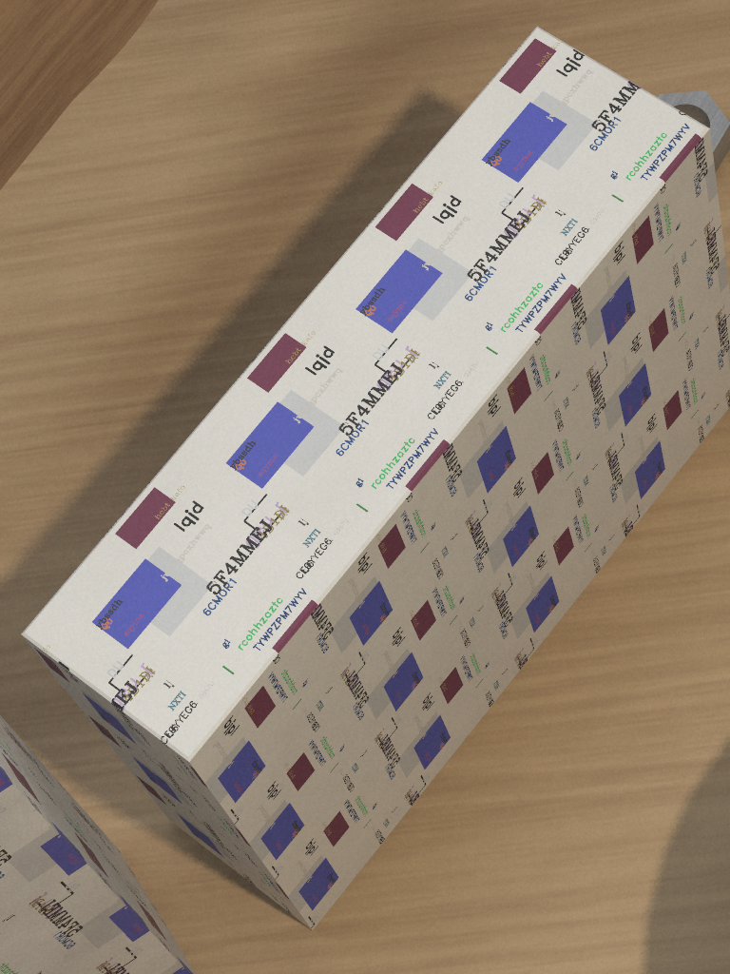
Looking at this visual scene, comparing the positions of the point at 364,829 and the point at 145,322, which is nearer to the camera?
the point at 364,829

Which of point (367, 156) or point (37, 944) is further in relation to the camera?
point (367, 156)

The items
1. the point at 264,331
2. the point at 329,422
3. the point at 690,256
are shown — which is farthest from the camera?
the point at 264,331

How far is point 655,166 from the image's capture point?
739mm

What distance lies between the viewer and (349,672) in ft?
2.458

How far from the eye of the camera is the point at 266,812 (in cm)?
75.8

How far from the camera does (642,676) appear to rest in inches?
33.71

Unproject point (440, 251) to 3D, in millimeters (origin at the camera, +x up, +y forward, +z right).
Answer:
(61, 740, 20)

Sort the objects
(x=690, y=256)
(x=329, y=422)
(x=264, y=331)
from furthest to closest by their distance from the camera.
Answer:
(x=264, y=331), (x=690, y=256), (x=329, y=422)

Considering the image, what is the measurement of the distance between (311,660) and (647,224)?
144mm

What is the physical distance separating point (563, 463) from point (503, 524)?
2.7 cm

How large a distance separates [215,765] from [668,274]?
0.187m

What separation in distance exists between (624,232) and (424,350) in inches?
2.38

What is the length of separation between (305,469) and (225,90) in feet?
0.911

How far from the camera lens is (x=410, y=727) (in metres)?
0.812

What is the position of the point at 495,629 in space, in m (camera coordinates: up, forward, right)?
(-0.041, 0.824, 0.038)

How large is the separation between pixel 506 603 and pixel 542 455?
6.1cm

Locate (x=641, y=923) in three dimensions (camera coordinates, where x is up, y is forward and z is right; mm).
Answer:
(-127, 826, 80)

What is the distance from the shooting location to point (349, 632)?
0.734 metres

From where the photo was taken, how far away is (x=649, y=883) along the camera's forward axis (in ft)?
2.725

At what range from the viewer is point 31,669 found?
2.926 ft

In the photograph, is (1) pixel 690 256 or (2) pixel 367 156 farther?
(2) pixel 367 156

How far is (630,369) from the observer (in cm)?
79.5
